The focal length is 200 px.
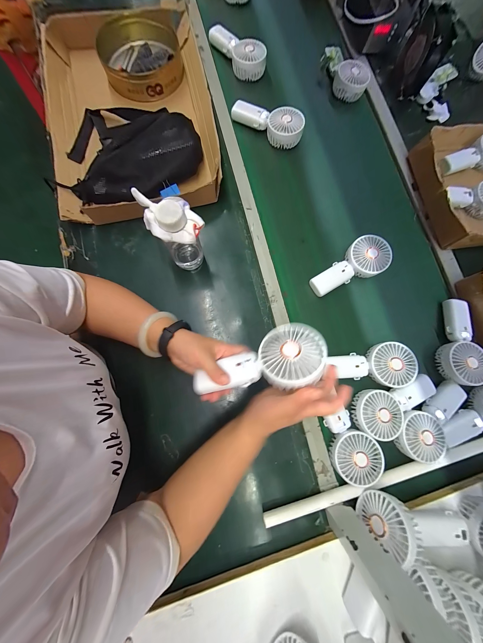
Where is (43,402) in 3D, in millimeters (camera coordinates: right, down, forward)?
(-195, 80, 200)

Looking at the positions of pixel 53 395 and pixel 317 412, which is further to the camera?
pixel 317 412

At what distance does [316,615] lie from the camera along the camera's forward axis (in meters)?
0.32

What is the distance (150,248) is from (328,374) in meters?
0.43

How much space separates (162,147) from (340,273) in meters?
0.46

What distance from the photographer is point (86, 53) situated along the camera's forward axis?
490mm

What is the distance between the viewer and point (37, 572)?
0.15 m

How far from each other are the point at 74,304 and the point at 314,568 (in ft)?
1.86

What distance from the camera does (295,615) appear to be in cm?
32.7

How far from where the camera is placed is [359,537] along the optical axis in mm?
296

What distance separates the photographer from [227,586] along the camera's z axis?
0.32m

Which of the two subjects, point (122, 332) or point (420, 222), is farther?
point (420, 222)

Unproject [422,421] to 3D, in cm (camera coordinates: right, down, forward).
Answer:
(34.5, 19.0, 38.6)

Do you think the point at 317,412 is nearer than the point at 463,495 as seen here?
Yes

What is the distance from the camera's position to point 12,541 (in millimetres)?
152

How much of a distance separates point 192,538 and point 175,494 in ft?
0.18

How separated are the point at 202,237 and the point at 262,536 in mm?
594

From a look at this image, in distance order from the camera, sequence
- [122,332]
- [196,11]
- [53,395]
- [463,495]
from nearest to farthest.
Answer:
[53,395] < [122,332] < [463,495] < [196,11]

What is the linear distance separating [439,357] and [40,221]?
7.005 feet

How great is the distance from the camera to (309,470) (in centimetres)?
38.2

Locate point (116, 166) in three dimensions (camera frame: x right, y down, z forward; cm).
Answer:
(-25.1, -31.2, 40.8)

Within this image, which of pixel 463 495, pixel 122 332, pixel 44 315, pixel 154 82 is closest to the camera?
pixel 44 315

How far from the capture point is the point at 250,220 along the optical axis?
474 millimetres
